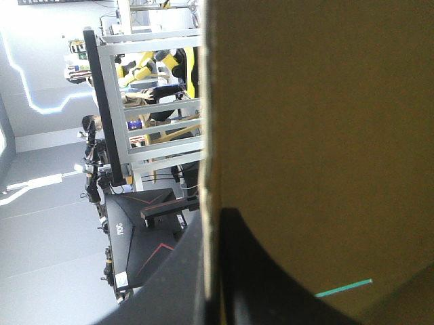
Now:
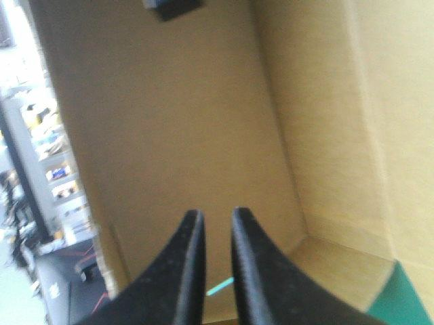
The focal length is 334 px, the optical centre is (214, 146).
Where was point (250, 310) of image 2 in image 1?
on the gripper
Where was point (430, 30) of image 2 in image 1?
out of view
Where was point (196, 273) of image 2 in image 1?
on the gripper
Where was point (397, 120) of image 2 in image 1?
out of view
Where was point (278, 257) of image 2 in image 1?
on the gripper
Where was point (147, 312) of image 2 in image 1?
on the gripper
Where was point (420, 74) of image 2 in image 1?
out of view
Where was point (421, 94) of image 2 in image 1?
out of view
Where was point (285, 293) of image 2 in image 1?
on the gripper
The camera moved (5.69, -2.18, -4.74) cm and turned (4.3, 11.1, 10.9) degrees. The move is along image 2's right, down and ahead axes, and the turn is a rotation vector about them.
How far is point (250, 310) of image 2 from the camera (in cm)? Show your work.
Match in image 1: it moves with the camera, so can't triangulate
Estimated depth ≈ 7.2 cm
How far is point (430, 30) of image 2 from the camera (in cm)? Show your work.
Match in image 1: out of view, so can't triangulate
Estimated depth ≈ 17.9 cm
